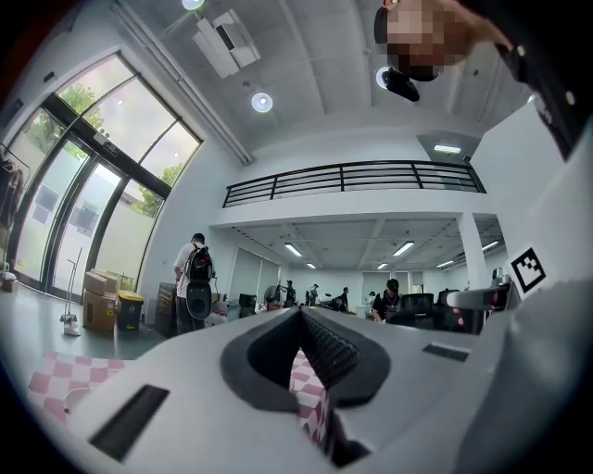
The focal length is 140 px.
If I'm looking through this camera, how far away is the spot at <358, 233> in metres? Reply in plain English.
About 3.28 m.

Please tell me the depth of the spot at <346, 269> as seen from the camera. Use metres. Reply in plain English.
The camera is 6.27 m from the spot at <346, 269>.

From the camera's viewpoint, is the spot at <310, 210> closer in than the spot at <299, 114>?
yes

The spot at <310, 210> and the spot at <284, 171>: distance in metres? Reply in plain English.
My estimate is 1.59 m.

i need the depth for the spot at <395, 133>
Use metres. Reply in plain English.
2.59 m or so.

